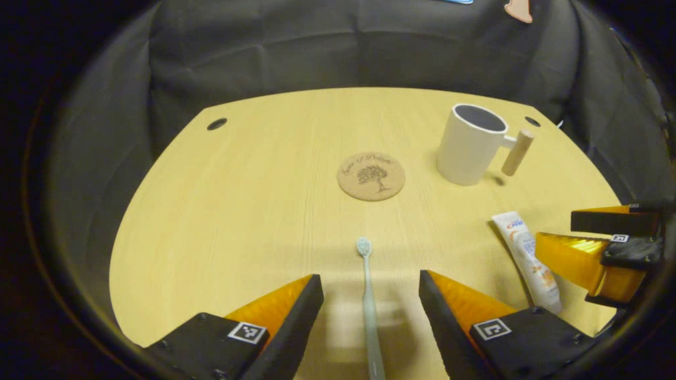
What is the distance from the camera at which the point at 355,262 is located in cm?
23.7

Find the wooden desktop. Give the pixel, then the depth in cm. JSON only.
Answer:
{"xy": [243, 211], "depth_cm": 30.3}

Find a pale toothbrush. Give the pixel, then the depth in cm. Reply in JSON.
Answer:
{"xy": [369, 307], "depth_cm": 19.1}

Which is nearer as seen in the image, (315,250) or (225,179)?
(315,250)

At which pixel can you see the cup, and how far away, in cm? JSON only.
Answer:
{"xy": [472, 144], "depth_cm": 24.0}

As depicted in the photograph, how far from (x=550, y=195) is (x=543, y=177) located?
0.06m

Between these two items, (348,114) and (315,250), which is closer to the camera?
(315,250)

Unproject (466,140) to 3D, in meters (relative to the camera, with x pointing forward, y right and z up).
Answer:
(0.243, 0.175, 0.079)

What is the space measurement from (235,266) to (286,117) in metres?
0.41

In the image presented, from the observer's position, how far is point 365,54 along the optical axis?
0.63 m

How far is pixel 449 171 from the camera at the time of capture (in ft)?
0.99

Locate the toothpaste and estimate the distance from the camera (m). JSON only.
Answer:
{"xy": [528, 260], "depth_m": 0.163}

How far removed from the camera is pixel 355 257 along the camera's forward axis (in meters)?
0.24

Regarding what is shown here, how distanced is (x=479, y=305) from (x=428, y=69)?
87.0 cm

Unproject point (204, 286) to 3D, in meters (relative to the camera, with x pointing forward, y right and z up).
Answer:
(0.219, -0.190, -0.148)

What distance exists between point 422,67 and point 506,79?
417 millimetres

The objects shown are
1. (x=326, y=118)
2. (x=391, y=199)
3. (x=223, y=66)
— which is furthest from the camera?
(x=223, y=66)

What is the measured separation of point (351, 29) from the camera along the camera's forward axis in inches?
21.98

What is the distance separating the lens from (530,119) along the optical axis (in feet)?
1.57

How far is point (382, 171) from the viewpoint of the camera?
33.3 centimetres

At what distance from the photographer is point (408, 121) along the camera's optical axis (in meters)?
0.45

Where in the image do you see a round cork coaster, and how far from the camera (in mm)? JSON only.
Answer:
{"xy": [371, 176], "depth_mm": 328}
